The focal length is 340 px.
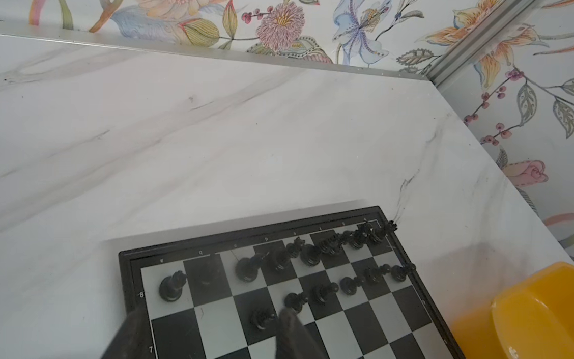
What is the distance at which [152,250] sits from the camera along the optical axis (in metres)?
0.275

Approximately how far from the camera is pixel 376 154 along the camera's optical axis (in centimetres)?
56.2

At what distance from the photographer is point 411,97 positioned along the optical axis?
0.727 metres

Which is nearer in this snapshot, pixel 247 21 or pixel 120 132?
pixel 120 132

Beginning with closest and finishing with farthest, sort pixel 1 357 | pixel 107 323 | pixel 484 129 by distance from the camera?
pixel 1 357, pixel 107 323, pixel 484 129

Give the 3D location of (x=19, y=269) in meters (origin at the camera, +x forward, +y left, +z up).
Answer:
(0.230, 0.200, -0.064)

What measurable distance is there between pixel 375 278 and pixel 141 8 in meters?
0.415

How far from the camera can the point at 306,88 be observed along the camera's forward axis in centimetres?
55.9

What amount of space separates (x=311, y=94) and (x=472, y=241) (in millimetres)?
299

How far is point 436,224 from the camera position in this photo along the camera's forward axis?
1.782 feet

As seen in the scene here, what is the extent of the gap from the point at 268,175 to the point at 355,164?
0.156 metres

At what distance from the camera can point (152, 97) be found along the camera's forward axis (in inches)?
14.93

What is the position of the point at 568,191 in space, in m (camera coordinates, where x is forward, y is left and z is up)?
(0.756, -0.494, -0.010)

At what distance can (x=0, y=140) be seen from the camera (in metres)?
0.260

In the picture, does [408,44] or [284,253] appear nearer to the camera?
[284,253]

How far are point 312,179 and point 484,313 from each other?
0.677ft

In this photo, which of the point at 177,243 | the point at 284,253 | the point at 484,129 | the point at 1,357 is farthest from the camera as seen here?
the point at 484,129

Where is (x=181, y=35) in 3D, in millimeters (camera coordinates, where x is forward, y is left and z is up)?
(477, 159, 203)

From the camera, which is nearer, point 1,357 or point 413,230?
point 1,357

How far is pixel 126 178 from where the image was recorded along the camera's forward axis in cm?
31.3

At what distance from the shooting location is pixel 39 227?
0.250 m

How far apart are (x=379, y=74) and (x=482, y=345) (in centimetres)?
48.9

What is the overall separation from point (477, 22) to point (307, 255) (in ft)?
2.255
